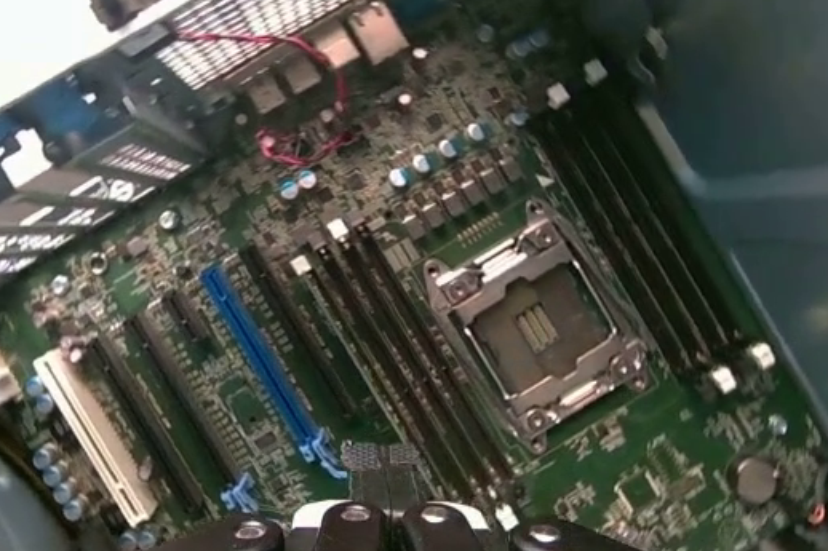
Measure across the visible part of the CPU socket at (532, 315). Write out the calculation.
Actual span ≈ 8.5 cm
Edges: (491, 249), (589, 405)
Span in pixels = √((589 − 491)² + (405 − 249)²) = 184 px
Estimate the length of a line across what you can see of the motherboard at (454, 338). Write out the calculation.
Actual span ≈ 30.6 cm
Edges: (118, 542), (683, 200)
Span in pixels = √((683 − 118)² + (542 − 200)²) = 660 px
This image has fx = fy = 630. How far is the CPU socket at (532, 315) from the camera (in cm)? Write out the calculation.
Depth = focal length × actual span ÷ span in pixels = 630 × 8.5 ÷ 184 = 29.1 cm
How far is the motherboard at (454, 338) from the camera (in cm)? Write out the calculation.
Depth = focal length × actual span ÷ span in pixels = 630 × 30.6 ÷ 660 = 29.2 cm
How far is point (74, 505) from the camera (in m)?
0.284
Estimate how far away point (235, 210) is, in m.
0.294
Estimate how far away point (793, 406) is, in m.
0.297
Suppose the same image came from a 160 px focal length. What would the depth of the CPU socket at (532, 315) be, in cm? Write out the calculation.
Depth = focal length × actual span ÷ span in pixels = 160 × 8.5 ÷ 184 = 7.4 cm
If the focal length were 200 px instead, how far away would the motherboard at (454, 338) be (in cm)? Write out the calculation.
Depth = focal length × actual span ÷ span in pixels = 200 × 30.6 ÷ 660 = 9.3 cm
